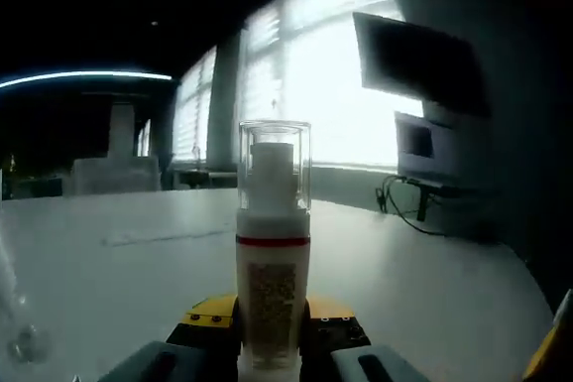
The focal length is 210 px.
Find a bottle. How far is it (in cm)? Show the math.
Position in the image: (274, 170)
Endpoints: (237, 244), (308, 245)
Apparent size = √((308 − 237)² + (245 − 244)²) = 71 px
True size ≈ 2.7 cm
Distance = focal length × true size ÷ apparent size = 210 × 2.7 ÷ 71 = 8.0 cm
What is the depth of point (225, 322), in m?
0.079
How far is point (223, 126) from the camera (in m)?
2.222
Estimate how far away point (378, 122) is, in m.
0.991
